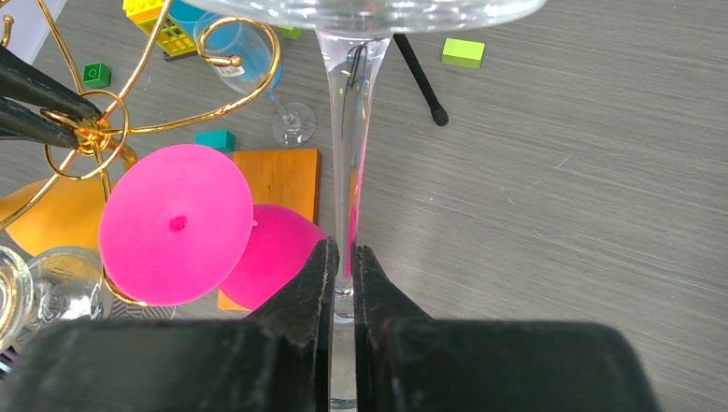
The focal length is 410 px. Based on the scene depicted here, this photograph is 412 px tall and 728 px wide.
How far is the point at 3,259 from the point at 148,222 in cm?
7.7

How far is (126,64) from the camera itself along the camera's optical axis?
0.646 meters

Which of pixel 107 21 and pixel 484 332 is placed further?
pixel 107 21

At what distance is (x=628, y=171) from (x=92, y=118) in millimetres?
536

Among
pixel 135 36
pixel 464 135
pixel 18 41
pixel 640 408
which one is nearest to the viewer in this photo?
pixel 640 408

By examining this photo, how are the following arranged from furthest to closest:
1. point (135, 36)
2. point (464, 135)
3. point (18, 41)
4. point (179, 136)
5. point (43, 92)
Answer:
point (18, 41) > point (135, 36) > point (179, 136) > point (464, 135) > point (43, 92)

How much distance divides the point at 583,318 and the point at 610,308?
1.22 inches

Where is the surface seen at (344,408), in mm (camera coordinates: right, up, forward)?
(-23, -239, 473)

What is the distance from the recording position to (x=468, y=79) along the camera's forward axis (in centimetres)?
54.3

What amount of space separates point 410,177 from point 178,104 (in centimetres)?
37.5

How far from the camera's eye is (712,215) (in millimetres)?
459

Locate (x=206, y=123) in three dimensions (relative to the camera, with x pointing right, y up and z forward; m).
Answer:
(-0.236, 0.123, 0.597)

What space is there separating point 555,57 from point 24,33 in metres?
0.904

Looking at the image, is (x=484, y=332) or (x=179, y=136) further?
(x=179, y=136)

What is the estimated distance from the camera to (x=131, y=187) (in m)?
0.190

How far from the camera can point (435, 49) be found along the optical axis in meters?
0.561

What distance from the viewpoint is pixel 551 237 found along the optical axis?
18.95 inches

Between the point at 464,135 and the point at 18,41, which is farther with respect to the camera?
the point at 18,41

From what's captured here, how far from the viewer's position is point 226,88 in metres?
0.604

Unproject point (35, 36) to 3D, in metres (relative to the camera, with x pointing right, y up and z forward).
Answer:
(-0.618, 0.318, 0.736)

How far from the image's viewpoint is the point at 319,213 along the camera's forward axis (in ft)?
1.743

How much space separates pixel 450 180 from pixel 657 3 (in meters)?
0.352

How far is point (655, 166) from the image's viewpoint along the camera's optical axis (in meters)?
0.480
